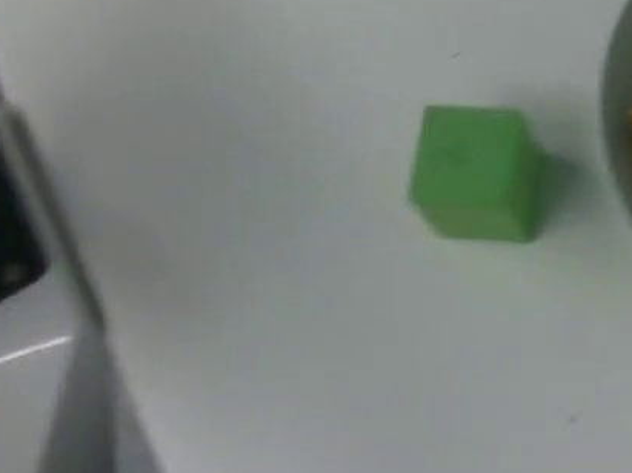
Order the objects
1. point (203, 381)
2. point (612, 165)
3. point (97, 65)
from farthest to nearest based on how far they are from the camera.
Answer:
1. point (97, 65)
2. point (203, 381)
3. point (612, 165)

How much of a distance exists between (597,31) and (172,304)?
18.2 cm

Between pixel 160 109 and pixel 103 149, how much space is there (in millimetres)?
27

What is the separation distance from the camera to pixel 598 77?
45.8 centimetres

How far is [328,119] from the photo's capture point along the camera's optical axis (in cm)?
52.1

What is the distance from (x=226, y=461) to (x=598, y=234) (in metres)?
0.149

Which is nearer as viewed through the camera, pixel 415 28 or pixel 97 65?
pixel 415 28

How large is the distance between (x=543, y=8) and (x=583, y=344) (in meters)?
0.131

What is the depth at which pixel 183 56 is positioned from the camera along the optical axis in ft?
1.829

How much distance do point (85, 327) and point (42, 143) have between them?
0.286 ft

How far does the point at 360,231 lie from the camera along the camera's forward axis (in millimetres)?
498

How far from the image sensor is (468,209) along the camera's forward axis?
44.9 centimetres

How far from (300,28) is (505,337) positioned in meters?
0.155

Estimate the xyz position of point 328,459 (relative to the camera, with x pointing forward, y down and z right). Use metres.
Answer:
(0.469, 0.075, 0.004)

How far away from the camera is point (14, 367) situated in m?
0.523

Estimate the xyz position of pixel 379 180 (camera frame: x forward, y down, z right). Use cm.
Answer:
(50.3, -2.0, 2.3)

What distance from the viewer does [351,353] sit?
0.481 meters

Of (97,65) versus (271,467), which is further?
(97,65)

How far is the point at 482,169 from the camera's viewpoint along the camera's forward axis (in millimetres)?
448

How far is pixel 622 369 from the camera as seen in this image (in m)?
0.440

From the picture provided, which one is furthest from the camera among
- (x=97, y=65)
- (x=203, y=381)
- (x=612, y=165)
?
(x=97, y=65)

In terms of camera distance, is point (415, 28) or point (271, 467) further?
point (415, 28)

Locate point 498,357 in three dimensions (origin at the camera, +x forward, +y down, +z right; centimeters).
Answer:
(45.9, 4.0, 6.0)
